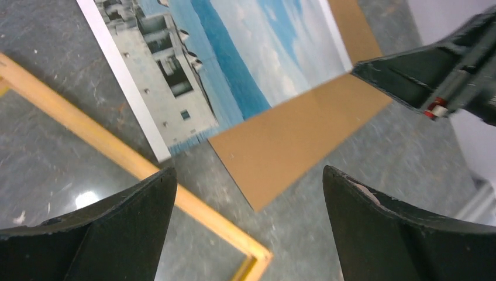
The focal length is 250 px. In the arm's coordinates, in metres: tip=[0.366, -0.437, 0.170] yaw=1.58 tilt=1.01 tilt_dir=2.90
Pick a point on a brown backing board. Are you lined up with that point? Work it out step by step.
Brown backing board: pixel (269, 149)
Going straight down, the gripper lands at: (200, 167)
Gap right in the image: about 0.085 m
Gap up in the image: about 0.022 m
Image right, in the arm's axes = (cos(yaw), sin(yaw)) = (cos(1.58), sin(1.58)) = (-0.009, 1.000)
Image up, in the arm's axes = (-sin(yaw), cos(yaw)) = (-1.000, -0.009)
Move = gap right * image right + gap up * image up = 0.085 * (-0.009, 1.000) + 0.022 * (-1.000, -0.009) = (-0.023, 0.085) m
Goal = tip + move = (0.366, -0.437) + (-0.023, 0.085) = (0.343, -0.352) m
Distance to move = sqrt((-0.023)^2 + 0.085^2) = 0.088 m
Lined up (within 0.02 m)? 0.088 >= 0.02, so no
